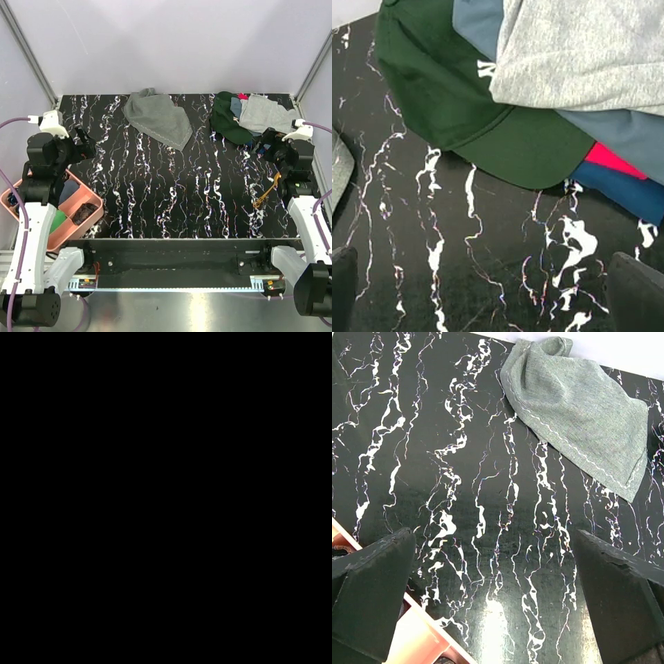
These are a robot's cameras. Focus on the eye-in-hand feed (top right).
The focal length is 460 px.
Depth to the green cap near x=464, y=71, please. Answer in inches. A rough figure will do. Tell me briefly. The depth of the green cap near x=464, y=71 is 15 in.
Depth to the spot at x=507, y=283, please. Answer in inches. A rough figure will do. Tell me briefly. The depth of the spot at x=507, y=283 is 14 in.
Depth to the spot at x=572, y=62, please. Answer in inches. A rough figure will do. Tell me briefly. The depth of the spot at x=572, y=62 is 14 in.
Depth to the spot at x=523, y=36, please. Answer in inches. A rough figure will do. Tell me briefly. The depth of the spot at x=523, y=36 is 14 in.
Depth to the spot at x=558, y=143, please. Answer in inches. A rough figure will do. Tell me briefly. The depth of the spot at x=558, y=143 is 14 in.
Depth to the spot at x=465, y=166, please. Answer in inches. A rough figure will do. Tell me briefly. The depth of the spot at x=465, y=166 is 17 in.
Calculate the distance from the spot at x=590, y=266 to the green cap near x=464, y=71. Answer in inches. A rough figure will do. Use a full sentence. The vector from the spot at x=590, y=266 to the green cap near x=464, y=71 has a length of 7 in.
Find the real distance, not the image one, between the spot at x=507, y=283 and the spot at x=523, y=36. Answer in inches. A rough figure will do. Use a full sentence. The Euclidean distance from the spot at x=507, y=283 to the spot at x=523, y=36 measures 8 in.
